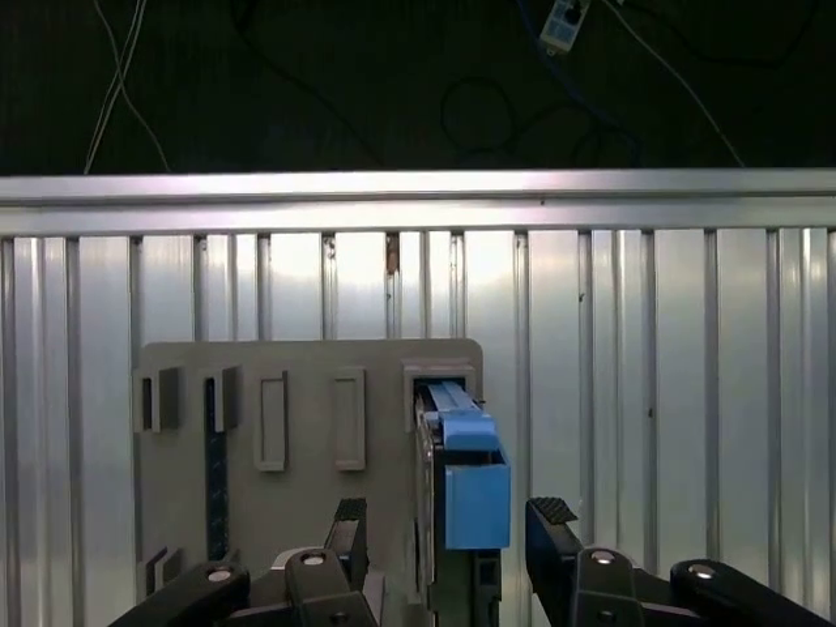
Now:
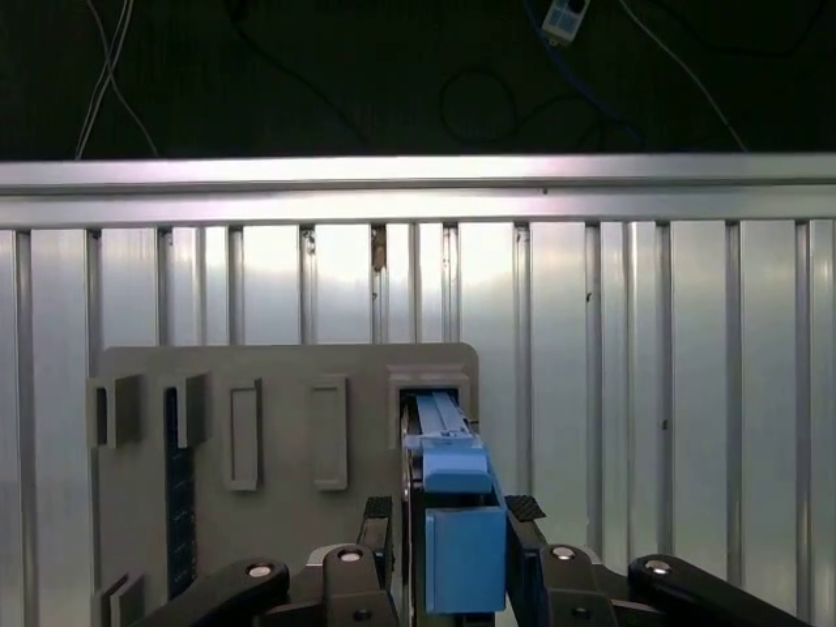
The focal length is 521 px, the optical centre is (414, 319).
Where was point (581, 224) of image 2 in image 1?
[575, 232]
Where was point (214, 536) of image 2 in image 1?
[245, 512]
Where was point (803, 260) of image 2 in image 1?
[774, 265]
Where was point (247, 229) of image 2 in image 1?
[274, 236]
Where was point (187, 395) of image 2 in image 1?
[223, 384]
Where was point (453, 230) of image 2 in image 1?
[460, 237]
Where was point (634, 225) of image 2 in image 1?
[622, 233]
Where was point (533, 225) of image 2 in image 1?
[531, 233]
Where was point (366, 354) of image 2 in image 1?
[381, 349]
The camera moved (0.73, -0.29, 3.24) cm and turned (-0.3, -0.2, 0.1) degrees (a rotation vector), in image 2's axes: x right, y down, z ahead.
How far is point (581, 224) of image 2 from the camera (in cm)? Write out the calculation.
Match in image 1: (575, 232)
Lens distortion: small
Without the rotation = (575, 232) rotated by (0.3, 0.2, -0.1) degrees = (577, 229)
Disparity in y = 229 - 224 = 5 px, too small to triangulate
Estimated depth ~ 28.9 cm
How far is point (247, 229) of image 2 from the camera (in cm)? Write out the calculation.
Match in image 1: (274, 236)
Lens distortion: small
Without the rotation = (274, 236) rotated by (0.3, 0.2, -0.1) degrees = (276, 234)
Disparity in x = 276 - 247 = 29 px
Pixels from centre = 276 - 414 = -138 px
Depth = (focal length * move right - pixels from centre * move ahead) / disparity = (521 * 0.73 - (-138) * 3.24) / 29 = (380.33 - (-447.12)) / 29 = 827.45 / 29 = 28.5 cm
